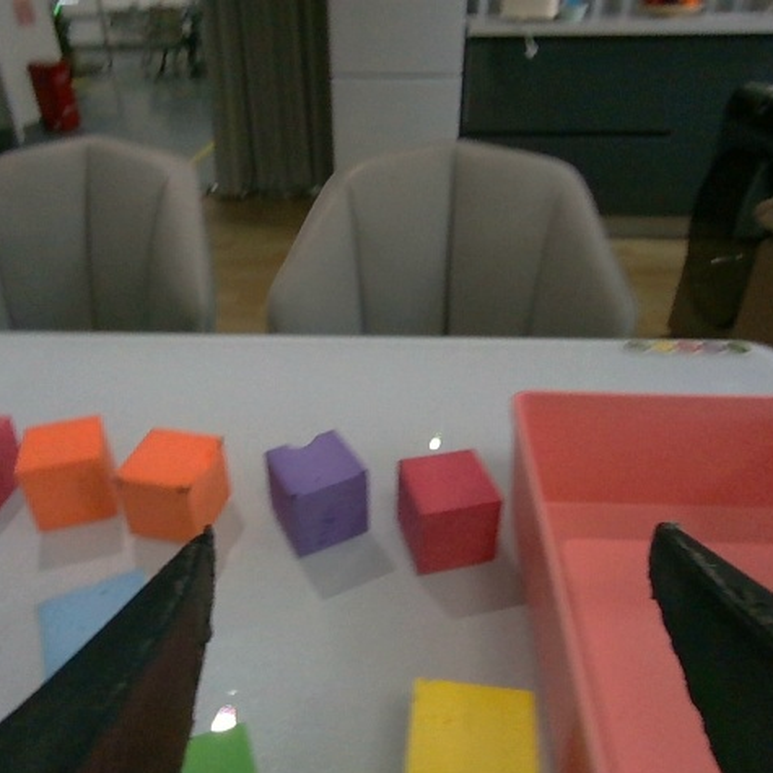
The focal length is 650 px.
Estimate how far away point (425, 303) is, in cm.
94.0
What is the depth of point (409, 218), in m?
0.920
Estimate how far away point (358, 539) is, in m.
0.485
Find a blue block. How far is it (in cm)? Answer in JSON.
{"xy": [70, 619], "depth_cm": 38.7}
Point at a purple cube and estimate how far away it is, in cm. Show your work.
Location: (316, 480)
Opposite edges: (305, 447), (337, 543)
Span in pixels = sqrt((337 - 305)^2 + (543 - 447)^2) = 101 px
Actual span ≈ 7.5 cm
Depth = focal length * actual span / span in pixels = 650 * 7.5 / 101 = 48.3 cm
